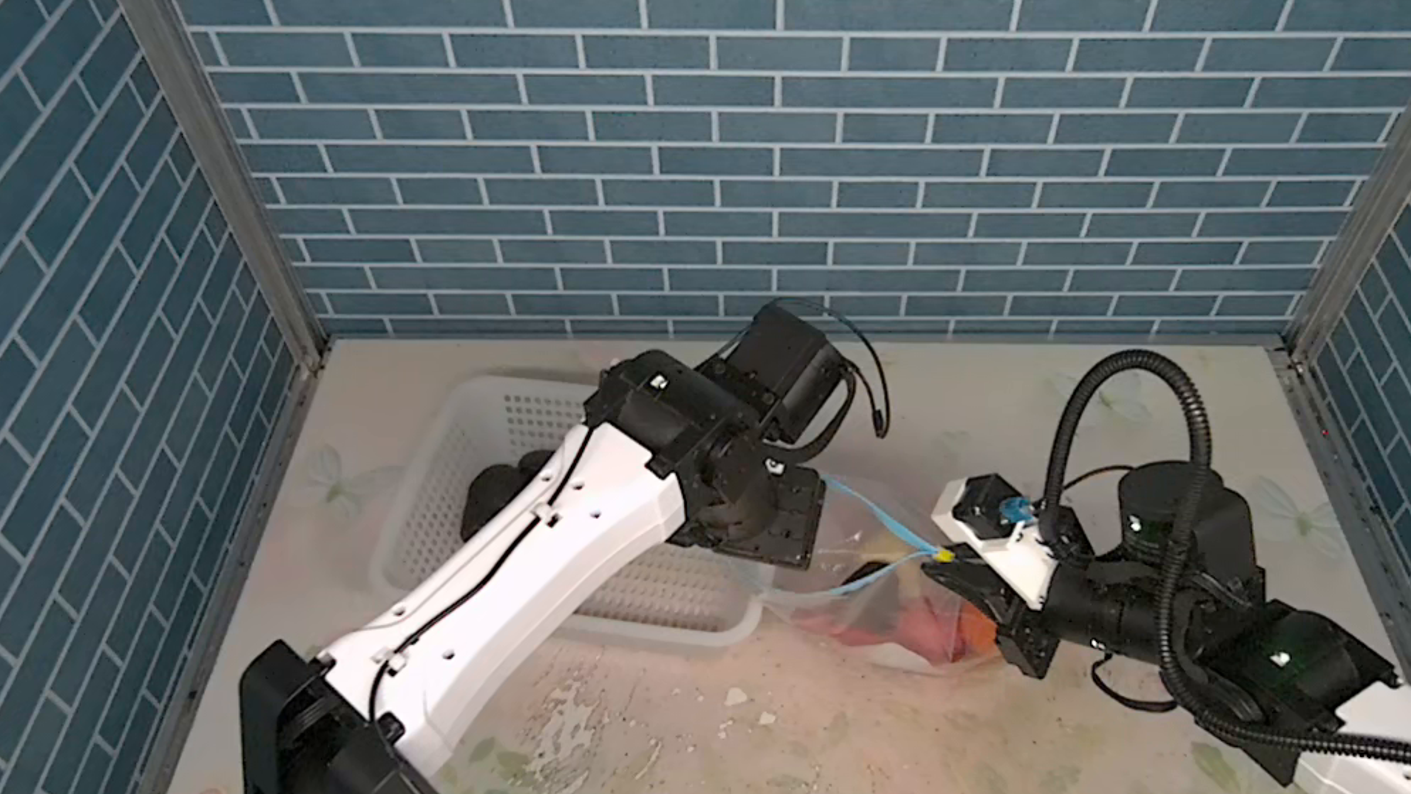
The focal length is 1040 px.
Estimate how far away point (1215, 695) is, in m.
0.559
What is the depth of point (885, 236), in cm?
115.3
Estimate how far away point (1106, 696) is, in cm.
66.1
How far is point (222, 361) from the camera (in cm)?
109.5
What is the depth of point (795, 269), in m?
1.194
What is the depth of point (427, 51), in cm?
98.5
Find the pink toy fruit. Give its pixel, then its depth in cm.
(936, 624), 79.1 cm
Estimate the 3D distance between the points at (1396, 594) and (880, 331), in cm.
61.0
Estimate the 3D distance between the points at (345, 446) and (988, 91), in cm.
76.7
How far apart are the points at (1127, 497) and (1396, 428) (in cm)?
69.2
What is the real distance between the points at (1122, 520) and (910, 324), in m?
0.685
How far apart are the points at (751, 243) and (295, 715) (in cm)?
78.5
